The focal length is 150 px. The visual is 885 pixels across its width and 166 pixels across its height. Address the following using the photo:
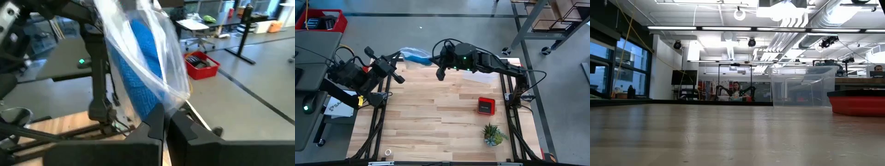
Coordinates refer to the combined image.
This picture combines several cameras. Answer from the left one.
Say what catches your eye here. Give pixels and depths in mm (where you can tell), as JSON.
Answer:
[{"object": "bright blue bandage", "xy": [133, 84], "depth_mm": 117}, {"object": "crinkled clear plastic bag", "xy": [166, 55]}]

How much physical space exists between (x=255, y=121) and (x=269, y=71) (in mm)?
1382

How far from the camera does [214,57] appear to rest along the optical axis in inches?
120.90

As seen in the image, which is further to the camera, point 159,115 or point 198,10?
point 198,10

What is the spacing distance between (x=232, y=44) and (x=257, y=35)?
1100 mm

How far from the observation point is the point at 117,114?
66.6 centimetres

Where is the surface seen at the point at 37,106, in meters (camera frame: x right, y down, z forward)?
(-1.545, 0.304, 2.007)

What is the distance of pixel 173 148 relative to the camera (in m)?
0.080

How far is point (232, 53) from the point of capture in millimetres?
3196

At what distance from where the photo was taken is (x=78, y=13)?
0.357 m

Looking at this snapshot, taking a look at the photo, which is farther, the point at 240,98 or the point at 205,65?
the point at 205,65

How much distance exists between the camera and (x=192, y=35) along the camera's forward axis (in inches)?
135.38

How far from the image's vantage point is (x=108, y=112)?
1.779 feet

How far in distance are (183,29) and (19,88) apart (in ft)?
8.912

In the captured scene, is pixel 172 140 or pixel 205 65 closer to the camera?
pixel 172 140

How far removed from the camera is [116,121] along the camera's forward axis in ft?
2.081

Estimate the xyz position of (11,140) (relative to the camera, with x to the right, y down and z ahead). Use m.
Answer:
(-0.521, 0.213, 0.555)

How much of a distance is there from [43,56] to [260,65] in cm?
415.6
